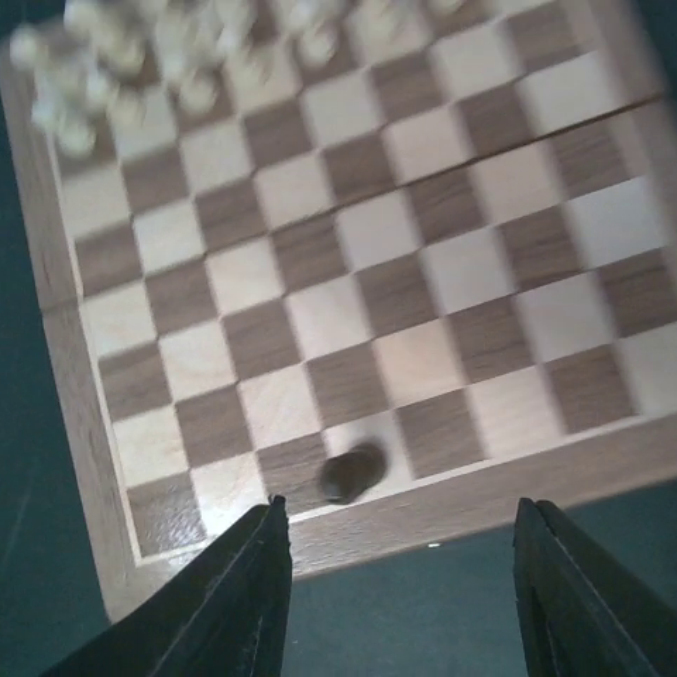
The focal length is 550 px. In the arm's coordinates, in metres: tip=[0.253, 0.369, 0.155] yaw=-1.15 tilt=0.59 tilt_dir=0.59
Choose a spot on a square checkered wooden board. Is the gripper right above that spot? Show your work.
Square checkered wooden board: pixel (408, 246)
Going straight down, the gripper lands at: (438, 464)
Gap right in the image ≈ -0.011 m
Gap up in the image ≈ 0.089 m
Image right, in the arm's axes = (cos(yaw), sin(yaw)) = (cos(-1.15), sin(-1.15)) = (0.408, -0.913)
Image up, in the arm's axes = (-sin(yaw), cos(yaw)) = (0.913, 0.408)
Move = gap right * image right + gap up * image up = -0.011 * (0.408, -0.913) + 0.089 * (0.913, 0.408) = (0.077, 0.046) m
New position = tip + move = (0.253, 0.369) + (0.077, 0.046) = (0.330, 0.415) m
Distance to move = sqrt(0.077^2 + 0.046^2) = 0.090 m
Lined up (within 0.02 m)? 0.090 >= 0.02, so no
